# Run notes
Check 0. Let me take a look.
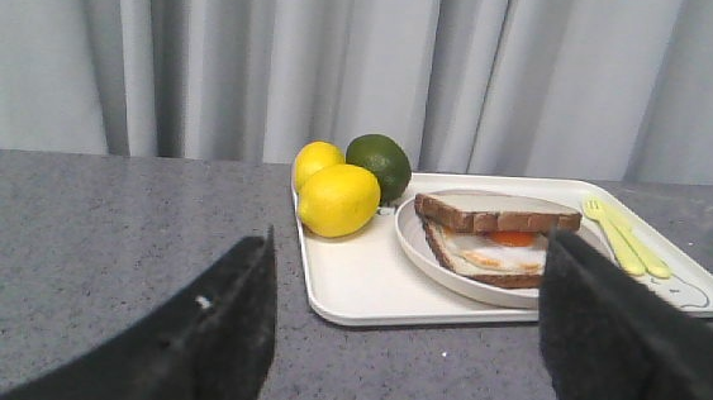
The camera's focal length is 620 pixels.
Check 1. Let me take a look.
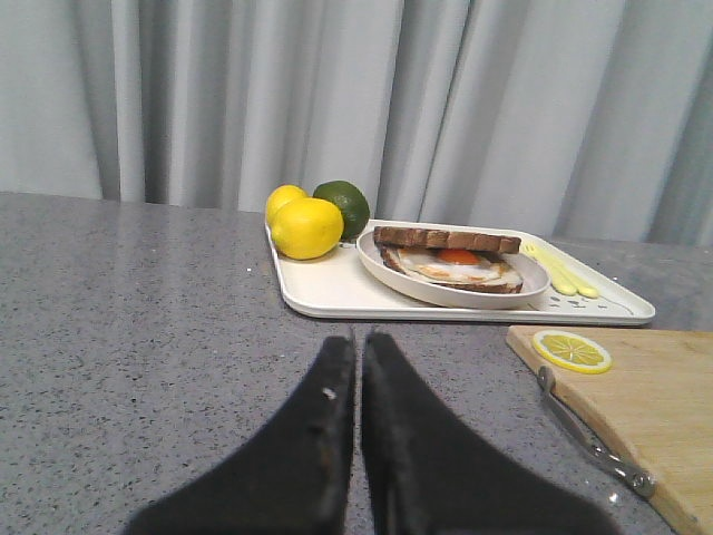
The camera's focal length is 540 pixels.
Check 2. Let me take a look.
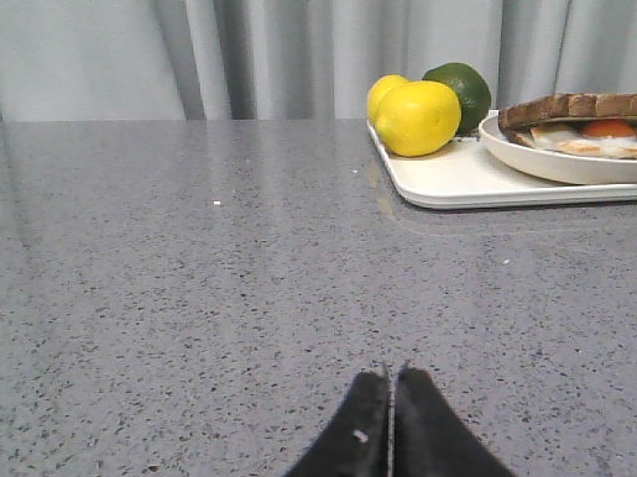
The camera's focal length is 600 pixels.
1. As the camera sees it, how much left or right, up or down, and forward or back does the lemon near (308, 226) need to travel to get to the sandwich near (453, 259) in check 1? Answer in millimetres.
147 millimetres right; 34 millimetres down; 4 millimetres forward
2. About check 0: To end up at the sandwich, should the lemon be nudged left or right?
Right
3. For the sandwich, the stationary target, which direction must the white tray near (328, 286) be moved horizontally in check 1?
Right
